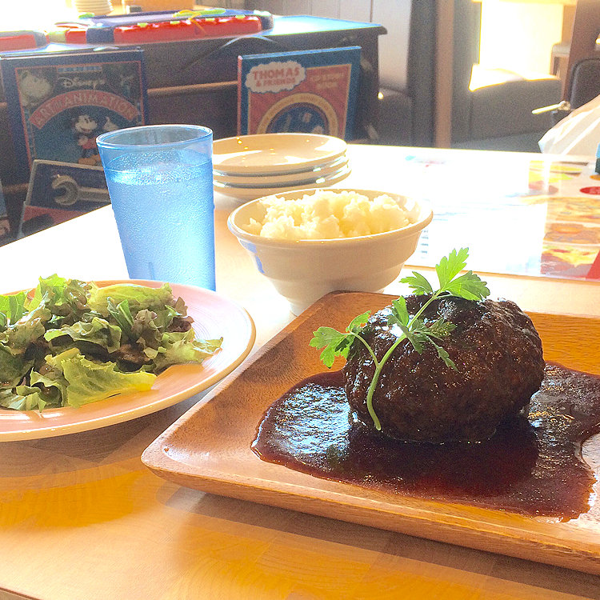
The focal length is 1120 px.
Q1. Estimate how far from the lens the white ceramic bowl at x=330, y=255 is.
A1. About 72.5cm.

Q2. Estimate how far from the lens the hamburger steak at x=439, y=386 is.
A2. About 59.2cm.

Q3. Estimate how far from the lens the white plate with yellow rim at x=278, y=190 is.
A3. About 103.1cm.

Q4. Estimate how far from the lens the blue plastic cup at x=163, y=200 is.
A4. About 76.1cm.

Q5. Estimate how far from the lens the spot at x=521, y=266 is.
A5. About 85.2cm.

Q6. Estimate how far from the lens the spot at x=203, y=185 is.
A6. About 77.0cm.

